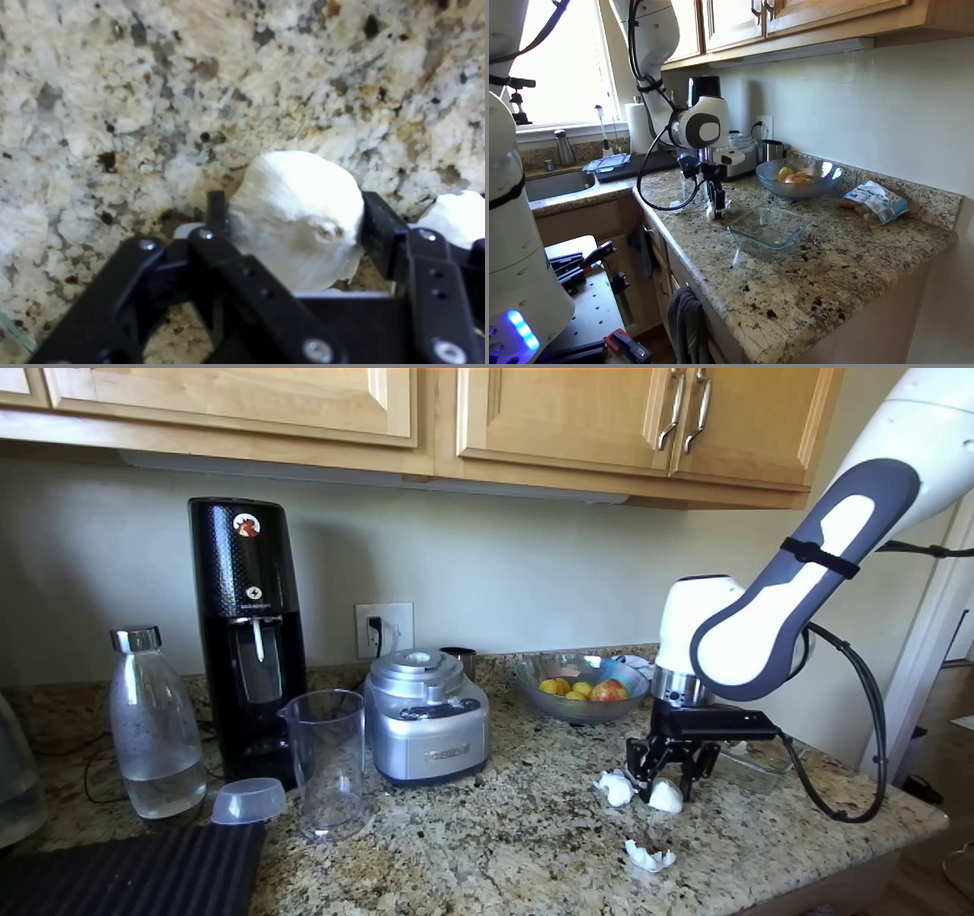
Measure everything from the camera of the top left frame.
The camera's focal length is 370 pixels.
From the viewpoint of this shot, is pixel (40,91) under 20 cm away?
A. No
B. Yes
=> B
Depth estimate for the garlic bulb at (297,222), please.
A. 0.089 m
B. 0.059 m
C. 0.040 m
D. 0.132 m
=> D
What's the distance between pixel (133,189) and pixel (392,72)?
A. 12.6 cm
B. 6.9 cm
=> A
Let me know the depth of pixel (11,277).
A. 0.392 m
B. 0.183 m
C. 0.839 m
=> B
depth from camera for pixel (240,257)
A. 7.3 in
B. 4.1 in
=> B
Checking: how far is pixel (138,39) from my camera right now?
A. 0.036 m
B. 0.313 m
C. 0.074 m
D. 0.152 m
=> D
